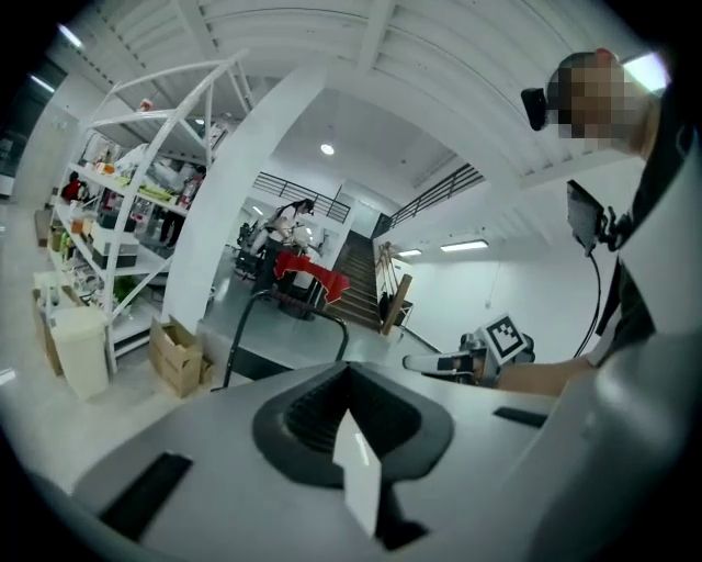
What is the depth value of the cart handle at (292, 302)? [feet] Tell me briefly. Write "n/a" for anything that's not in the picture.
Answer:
Roughly 2.5 ft.
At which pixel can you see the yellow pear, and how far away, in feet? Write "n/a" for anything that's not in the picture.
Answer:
n/a
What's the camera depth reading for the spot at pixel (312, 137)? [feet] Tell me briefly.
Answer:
About 16.9 ft.
